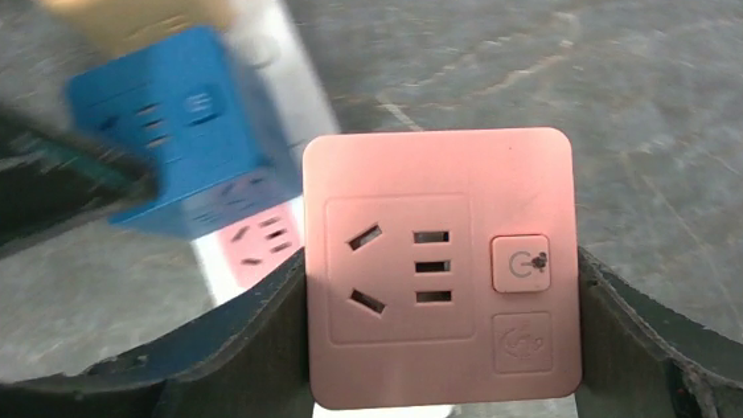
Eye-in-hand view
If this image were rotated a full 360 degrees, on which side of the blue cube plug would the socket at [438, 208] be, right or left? right
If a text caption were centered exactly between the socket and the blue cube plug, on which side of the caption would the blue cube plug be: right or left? left
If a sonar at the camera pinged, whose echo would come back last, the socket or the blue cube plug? the blue cube plug
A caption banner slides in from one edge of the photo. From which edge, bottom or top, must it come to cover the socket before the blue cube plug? bottom
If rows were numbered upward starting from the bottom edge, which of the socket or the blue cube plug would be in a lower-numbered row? the socket
